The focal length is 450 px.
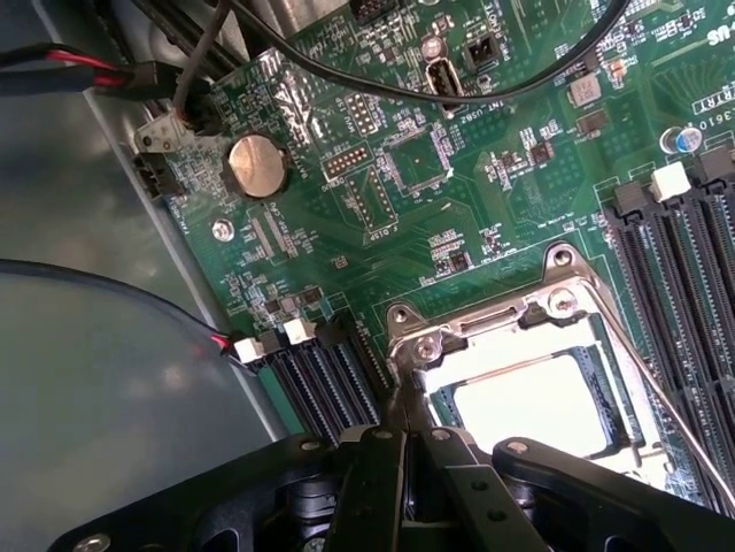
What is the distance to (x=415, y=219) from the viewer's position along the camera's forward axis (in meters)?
0.150

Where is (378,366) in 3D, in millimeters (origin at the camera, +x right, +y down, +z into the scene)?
(4, 31, 168)

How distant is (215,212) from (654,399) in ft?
0.542

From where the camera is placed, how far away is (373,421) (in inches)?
6.78

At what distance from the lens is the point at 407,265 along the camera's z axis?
0.508ft

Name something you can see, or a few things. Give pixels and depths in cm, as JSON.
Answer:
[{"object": "coin battery", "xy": [254, 166], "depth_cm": 15.0}, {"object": "cpu", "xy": [532, 405], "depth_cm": 15.2}, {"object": "thin retention lever", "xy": [665, 403], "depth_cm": 14.4}]

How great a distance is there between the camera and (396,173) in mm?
147

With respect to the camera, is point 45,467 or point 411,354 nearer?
point 45,467

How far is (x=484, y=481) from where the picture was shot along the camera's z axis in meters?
0.087

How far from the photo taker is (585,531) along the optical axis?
0.087m

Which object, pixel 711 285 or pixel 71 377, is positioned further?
pixel 711 285

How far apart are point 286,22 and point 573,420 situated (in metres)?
0.167

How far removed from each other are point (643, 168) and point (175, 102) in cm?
13.6

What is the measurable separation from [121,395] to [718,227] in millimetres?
175

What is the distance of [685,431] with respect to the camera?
5.66 inches

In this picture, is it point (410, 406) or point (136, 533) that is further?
point (410, 406)

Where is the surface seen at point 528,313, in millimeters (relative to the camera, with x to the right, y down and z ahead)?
(53, 10, 148)

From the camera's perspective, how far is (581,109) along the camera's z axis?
13.1 centimetres
